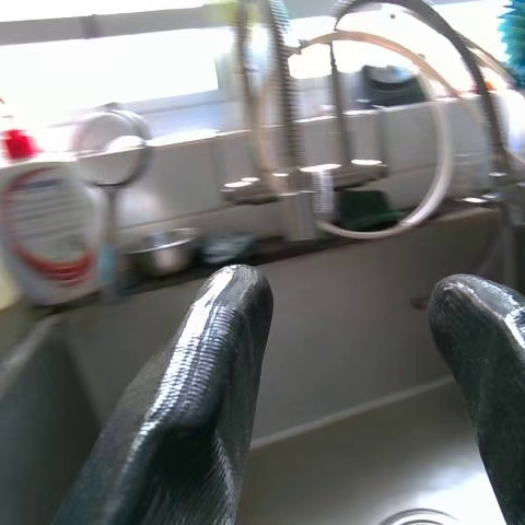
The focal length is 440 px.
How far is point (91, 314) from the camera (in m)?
0.45
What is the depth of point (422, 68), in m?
0.49
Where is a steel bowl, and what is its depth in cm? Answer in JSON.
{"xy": [161, 254], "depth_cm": 45.7}
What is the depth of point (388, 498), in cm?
46.0
